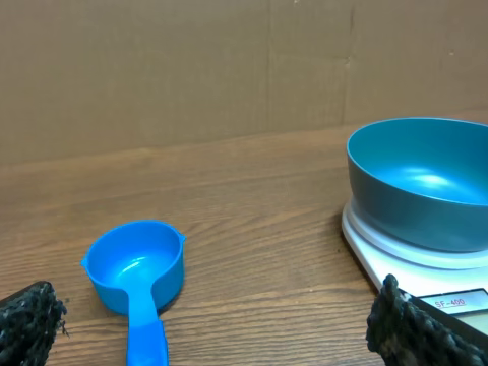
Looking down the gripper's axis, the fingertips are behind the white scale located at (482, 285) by 131 millimetres.
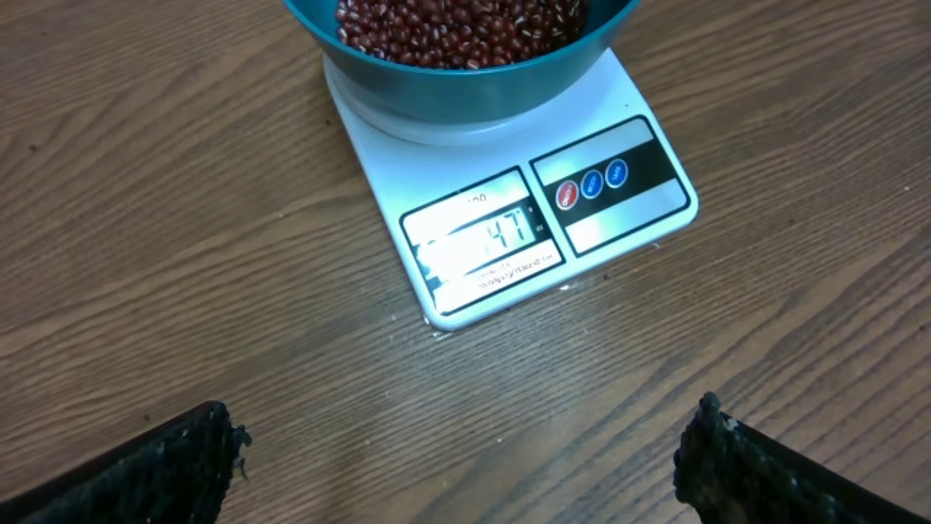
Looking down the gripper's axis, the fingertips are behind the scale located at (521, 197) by 160 millimetres.
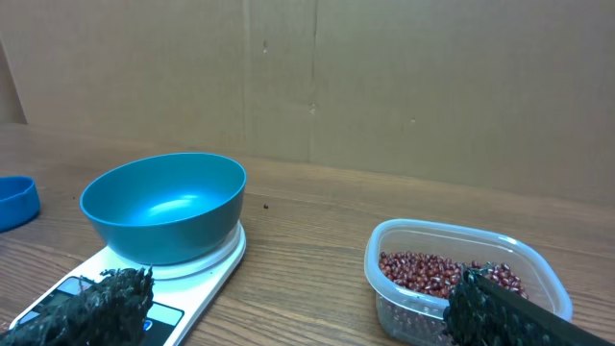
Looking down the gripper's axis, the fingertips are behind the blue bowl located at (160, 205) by 271 millimetres.
